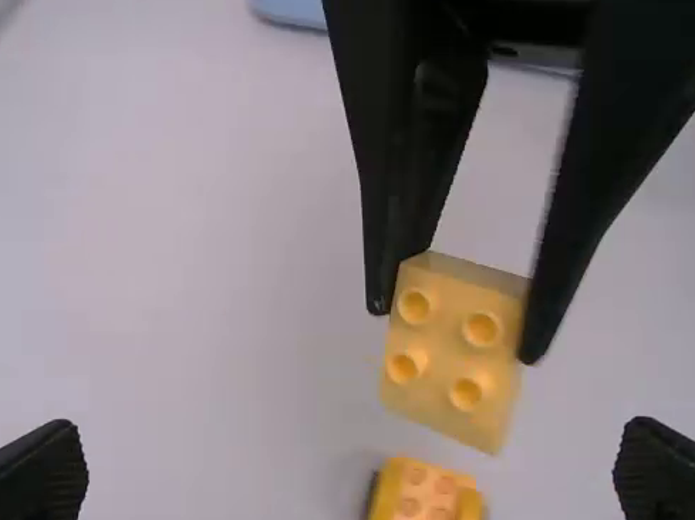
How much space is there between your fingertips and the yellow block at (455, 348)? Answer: 40 millimeters
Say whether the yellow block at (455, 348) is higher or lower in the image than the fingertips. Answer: higher
